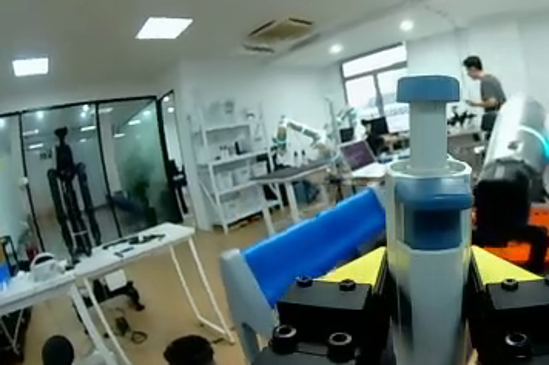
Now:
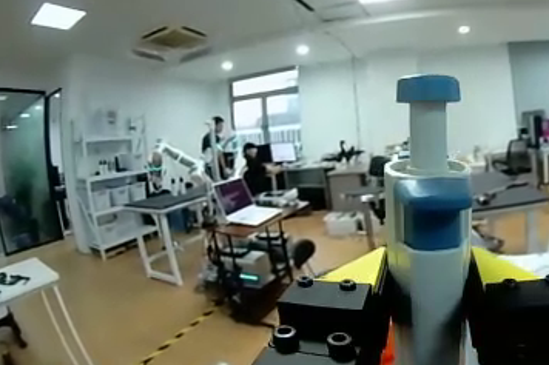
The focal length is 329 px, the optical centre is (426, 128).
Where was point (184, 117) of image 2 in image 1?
[298, 101]
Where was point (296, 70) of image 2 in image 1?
[403, 45]
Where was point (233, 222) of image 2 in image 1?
[358, 176]
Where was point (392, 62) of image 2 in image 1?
[494, 29]
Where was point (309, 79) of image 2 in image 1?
[415, 53]
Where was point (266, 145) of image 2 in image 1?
[381, 118]
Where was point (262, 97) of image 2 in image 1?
[373, 74]
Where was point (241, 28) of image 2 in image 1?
[345, 13]
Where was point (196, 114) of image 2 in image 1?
[310, 97]
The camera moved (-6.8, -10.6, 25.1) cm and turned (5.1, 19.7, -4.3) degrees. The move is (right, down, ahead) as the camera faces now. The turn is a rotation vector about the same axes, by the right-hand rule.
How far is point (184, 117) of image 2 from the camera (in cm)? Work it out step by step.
Match in image 1: (298, 101)
Lens distortion: too large to triangulate
Depth ≈ 442.9 cm
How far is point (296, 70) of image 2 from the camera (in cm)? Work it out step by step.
Match in image 1: (403, 45)
Lens distortion: too large to triangulate
Depth ≈ 541.0 cm
